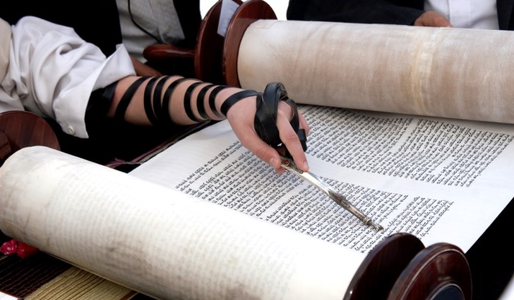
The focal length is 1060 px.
Q: What's the grasp width for the silver metal rod near (328, 191)?
A: 0.01 m
Q: At what distance from the camera does the silver metal rod near (328, 191) appear?
A: 1.36 m
